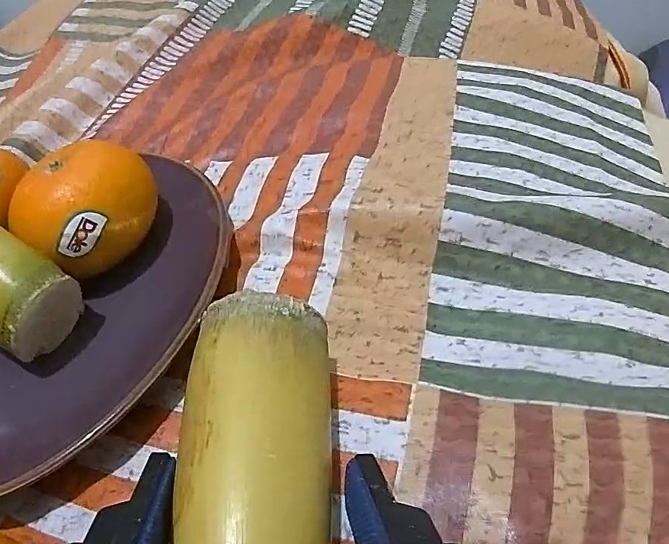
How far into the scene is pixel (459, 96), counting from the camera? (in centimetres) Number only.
24.0
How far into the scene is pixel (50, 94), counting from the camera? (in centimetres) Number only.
31.5
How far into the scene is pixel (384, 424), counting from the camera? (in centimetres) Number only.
12.6
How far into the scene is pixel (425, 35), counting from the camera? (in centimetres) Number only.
33.8
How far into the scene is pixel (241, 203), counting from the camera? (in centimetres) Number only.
19.3
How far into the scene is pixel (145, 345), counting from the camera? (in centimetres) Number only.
13.4
